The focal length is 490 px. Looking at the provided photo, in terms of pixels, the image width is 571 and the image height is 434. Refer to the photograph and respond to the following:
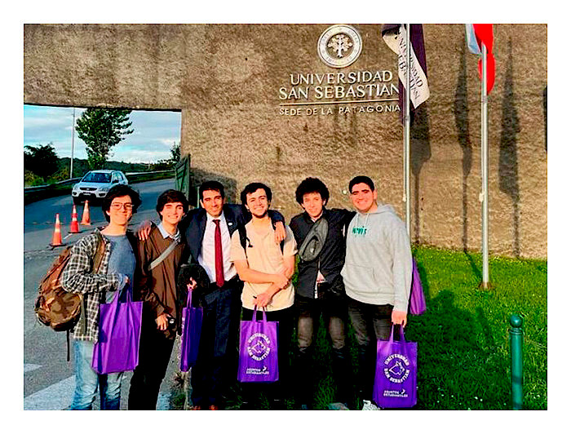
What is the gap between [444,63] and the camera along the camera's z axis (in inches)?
386

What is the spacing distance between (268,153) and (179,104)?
241cm

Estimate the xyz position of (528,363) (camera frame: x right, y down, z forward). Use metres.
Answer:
(2.33, 1.40, 4.70)

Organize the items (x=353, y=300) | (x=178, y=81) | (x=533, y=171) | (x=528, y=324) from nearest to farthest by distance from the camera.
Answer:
(x=353, y=300) < (x=528, y=324) < (x=533, y=171) < (x=178, y=81)

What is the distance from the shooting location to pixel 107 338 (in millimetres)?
3262

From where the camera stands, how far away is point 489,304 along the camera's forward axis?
6.50 m

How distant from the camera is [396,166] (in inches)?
401

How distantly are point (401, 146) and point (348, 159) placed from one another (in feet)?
3.69

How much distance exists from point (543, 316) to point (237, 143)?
281 inches

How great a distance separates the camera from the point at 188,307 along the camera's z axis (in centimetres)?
355

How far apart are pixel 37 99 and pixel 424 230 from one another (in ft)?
29.5

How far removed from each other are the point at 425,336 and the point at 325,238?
2.47 metres

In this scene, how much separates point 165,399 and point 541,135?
8.36 meters

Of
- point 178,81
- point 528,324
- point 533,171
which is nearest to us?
point 528,324

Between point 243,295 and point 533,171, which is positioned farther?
point 533,171

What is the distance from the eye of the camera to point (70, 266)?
124 inches

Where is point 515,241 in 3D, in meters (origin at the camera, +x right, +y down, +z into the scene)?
(4.46, 0.48, 9.50)

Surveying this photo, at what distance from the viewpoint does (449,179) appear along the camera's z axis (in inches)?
388

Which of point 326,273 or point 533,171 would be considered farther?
point 533,171

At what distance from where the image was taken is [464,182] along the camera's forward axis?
974 cm

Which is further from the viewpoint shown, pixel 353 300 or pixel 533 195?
pixel 533 195

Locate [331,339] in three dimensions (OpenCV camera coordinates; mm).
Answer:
(353, 940, 3754)

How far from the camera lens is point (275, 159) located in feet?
35.4
